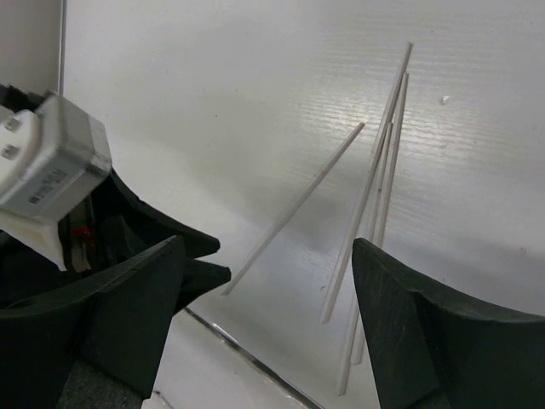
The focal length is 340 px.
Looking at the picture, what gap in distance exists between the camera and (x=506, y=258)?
0.690 feet

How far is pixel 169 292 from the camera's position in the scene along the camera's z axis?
0.424 ft

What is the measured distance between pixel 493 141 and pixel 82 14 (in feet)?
1.949

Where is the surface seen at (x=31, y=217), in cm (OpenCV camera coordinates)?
(-10.4, 0.7, 13.9)

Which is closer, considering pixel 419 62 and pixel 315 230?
pixel 419 62

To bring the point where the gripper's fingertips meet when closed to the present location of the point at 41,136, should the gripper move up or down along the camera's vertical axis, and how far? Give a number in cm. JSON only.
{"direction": "up", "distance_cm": 4.4}

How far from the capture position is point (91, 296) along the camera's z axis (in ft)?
0.263

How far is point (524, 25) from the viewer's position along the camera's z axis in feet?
0.644

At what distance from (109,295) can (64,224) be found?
0.107 m

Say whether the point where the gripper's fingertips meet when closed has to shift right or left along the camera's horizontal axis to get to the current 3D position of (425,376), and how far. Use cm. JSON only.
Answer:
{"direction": "right", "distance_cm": 3.9}

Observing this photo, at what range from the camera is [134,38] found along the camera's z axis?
43.4 centimetres

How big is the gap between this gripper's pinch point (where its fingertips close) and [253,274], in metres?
0.200

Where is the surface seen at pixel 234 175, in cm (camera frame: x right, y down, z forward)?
(-4.7, -2.7, 34.5)

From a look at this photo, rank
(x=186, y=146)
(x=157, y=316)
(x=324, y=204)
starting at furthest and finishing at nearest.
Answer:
(x=186, y=146), (x=324, y=204), (x=157, y=316)

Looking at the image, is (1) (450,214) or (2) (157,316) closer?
(2) (157,316)

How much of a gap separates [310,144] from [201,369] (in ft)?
0.971

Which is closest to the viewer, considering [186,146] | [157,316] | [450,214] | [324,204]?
[157,316]

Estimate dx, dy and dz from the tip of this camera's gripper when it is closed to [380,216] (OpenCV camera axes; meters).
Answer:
(0.083, -0.008, 0.108)

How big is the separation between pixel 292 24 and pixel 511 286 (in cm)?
26.2

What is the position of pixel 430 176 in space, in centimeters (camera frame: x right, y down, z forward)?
(10.6, -1.8, 23.4)

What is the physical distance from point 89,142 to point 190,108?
254 mm

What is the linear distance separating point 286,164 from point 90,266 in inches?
7.14

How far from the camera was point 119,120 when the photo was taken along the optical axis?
0.469 meters

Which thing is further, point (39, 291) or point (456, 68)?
point (456, 68)

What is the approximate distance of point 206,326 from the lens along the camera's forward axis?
0.390 m

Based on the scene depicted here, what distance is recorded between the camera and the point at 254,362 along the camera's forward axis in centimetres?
34.6

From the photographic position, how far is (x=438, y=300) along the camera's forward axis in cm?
7.9
